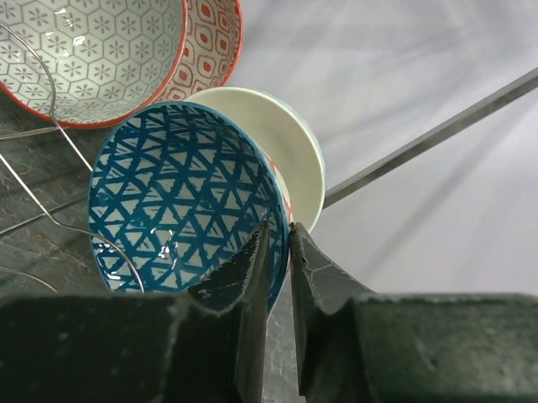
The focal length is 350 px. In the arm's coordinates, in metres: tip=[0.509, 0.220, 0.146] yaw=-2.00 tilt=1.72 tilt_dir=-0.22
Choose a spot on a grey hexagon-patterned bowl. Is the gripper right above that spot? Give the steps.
Grey hexagon-patterned bowl: at (107, 35)
Where the gripper would land: (279, 230)
Offset right in the image ≈ -0.107 m
Offset up in the image ≈ 0.124 m
Image right, in the arm's axes = (cos(yaw), sin(yaw)) = (cos(-2.00), sin(-2.00)) = (-0.416, -0.909)
Image up, in the arm's axes = (-sin(yaw), cos(yaw)) = (0.909, -0.416)
Move = offset right × image right + offset up × image up = -0.107 × (-0.416, -0.909) + 0.124 × (0.909, -0.416) = (0.157, 0.046) m
Goal = tip + move = (0.509, 0.220) + (0.157, 0.046) = (0.666, 0.266) m
Length of the move = √(0.157² + 0.046²) = 0.164 m
Lined up (within 0.02 m)? 0.164 ≥ 0.02, so no
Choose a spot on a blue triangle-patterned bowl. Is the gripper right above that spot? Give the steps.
Blue triangle-patterned bowl: at (183, 186)
Where the gripper would land: (279, 230)
Offset right in the image ≈ -0.030 m
Offset up in the image ≈ 0.031 m
Image right, in the arm's axes = (cos(yaw), sin(yaw)) = (cos(-2.00), sin(-2.00)) = (-0.416, -0.909)
Image up, in the arm's axes = (-sin(yaw), cos(yaw)) = (0.909, -0.416)
Move = offset right × image right + offset up × image up = -0.030 × (-0.416, -0.909) + 0.031 × (0.909, -0.416) = (0.041, 0.014) m
Goal = tip + move = (0.509, 0.220) + (0.041, 0.014) = (0.550, 0.234) m
Length of the move = √(0.041² + 0.014²) = 0.043 m
Lined up (within 0.02 m)? 0.043 ≥ 0.02, so no
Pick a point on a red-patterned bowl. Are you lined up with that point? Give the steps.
Red-patterned bowl: at (214, 39)
Where the gripper would land: (279, 230)
Offset right in the image ≈ -0.060 m
Offset up in the image ≈ 0.194 m
Image right, in the arm's axes = (cos(yaw), sin(yaw)) = (cos(-2.00), sin(-2.00)) = (-0.416, -0.909)
Image up, in the arm's axes = (-sin(yaw), cos(yaw)) = (0.909, -0.416)
Move = offset right × image right + offset up × image up = -0.060 × (-0.416, -0.909) + 0.194 × (0.909, -0.416) = (0.201, -0.026) m
Goal = tip + move = (0.509, 0.220) + (0.201, -0.026) = (0.710, 0.194) m
Length of the move = √(0.201² + (-0.026)²) = 0.203 m
Lined up (within 0.02 m)? 0.203 ≥ 0.02, so no
